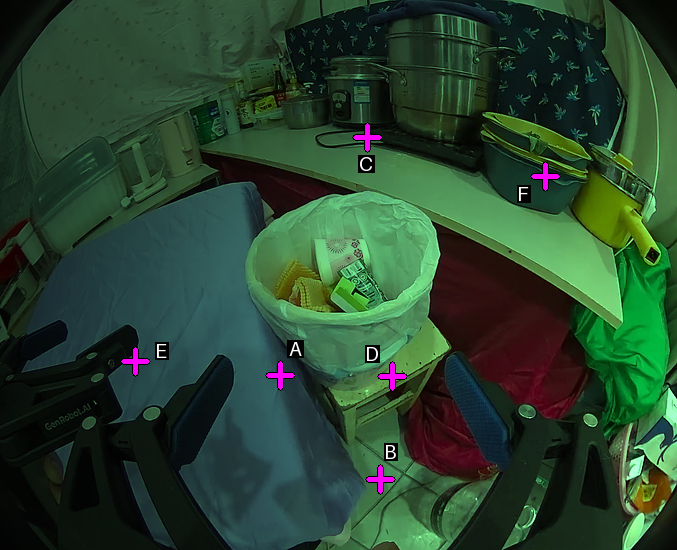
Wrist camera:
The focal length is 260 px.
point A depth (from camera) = 262 mm.
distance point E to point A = 201 mm.
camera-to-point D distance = 475 mm.
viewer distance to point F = 301 mm.
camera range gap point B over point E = 454 mm.
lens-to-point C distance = 663 mm.
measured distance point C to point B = 1079 mm.
